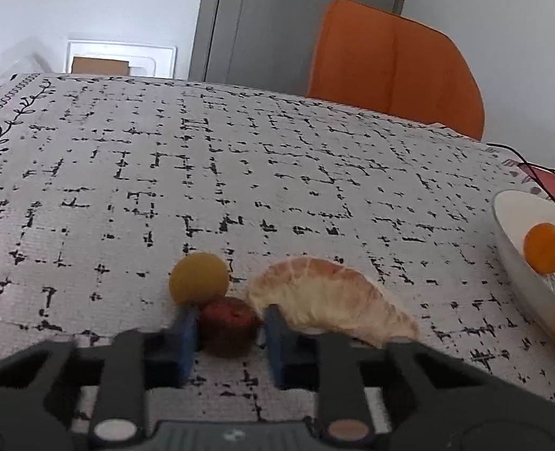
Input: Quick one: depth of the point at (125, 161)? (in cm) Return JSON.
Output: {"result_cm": 25.9}
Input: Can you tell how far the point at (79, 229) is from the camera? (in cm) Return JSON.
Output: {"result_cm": 19.0}
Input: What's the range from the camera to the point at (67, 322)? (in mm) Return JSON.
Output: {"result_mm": 146}
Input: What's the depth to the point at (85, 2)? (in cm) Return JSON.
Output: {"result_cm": 127.7}
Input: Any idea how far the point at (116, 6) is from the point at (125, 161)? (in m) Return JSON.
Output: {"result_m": 1.450}
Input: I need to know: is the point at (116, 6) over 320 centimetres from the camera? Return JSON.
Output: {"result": false}
